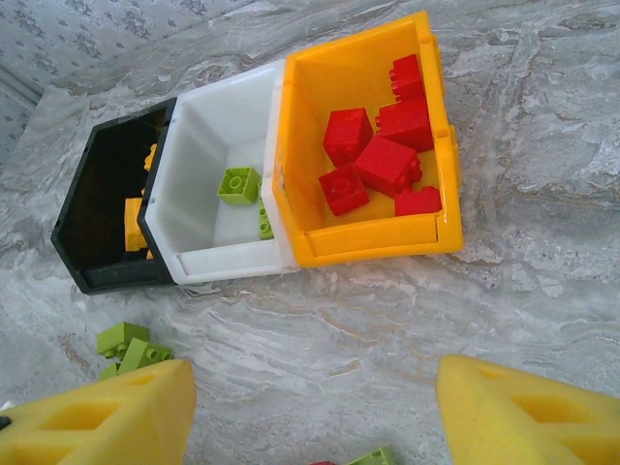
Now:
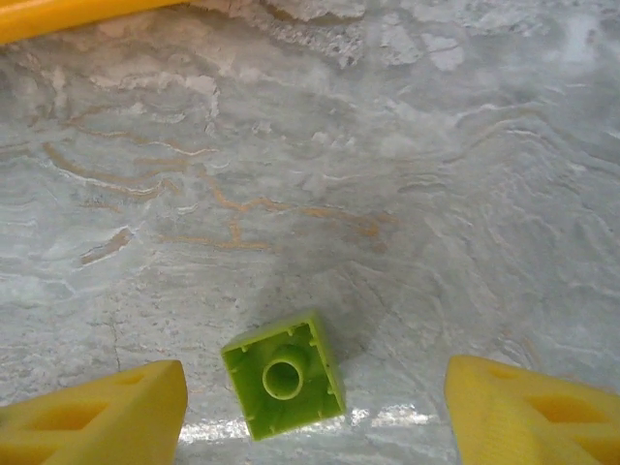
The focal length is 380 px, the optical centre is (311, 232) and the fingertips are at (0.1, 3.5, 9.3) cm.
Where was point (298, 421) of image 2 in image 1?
out of view
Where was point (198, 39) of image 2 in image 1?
[408, 265]
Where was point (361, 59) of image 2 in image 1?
[499, 285]
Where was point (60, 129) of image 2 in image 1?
[330, 302]
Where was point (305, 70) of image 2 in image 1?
[466, 287]
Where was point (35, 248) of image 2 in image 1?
[306, 362]
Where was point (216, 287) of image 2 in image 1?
[405, 403]
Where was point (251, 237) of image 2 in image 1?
[428, 377]
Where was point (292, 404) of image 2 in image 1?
out of view
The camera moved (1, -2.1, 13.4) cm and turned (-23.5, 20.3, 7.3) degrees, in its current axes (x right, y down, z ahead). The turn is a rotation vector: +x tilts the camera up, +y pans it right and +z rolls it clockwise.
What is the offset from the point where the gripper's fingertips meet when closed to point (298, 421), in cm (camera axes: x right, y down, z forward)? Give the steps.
In image 1: out of view, so can't triangulate
Depth ≈ 12.0 cm
Right of the camera = (x − centre x) × depth ÷ focal length = (298 − 311) × 12.0 ÷ 380 = -0.4 cm
Down from the camera = (y − centre y) × depth ÷ focal length = (421 − 232) × 12.0 ÷ 380 = 6.0 cm
Offset = (right, down, depth) − fingertips = (-0.4, 6.0, 12.0) − (0.1, 3.5, 9.3) = (-0.5, 2.5, 2.7) cm
Between the fingers? no
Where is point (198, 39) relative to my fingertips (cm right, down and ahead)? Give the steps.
In image 1: (408, 265)
Lens distortion: small
Without the rotation = (408, 265) rotated by (23.5, -20.3, -7.3) degrees = (264, 100)
Disparity in x = 264 − 198 = 66 px
Pixels from centre = 264 − 311 = -47 px
Depth = (focal length × move right − pixels from centre × move ahead) ÷ disparity = (380 × 1 − (-47) × 13.4) ÷ 66 = (380 − (-629.8)) ÷ 66 = 1009.8 ÷ 66 = 15.3 cm
Right of the camera = (x − centre x) × depth ÷ focal length = (198 − 311) × 15.3 ÷ 380 = -4.5 cm
Down from the camera = (y − centre y) × depth ÷ focal length = (39 − 232) × 15.3 ÷ 380 = -7.8 cm
Offset = (right, down, depth) − fingertips = (-4.5, -7.8, 15.3) − (0.1, 3.5, 9.3) = (-4.6, -11.3, 6.0) cm
Between the fingers? no
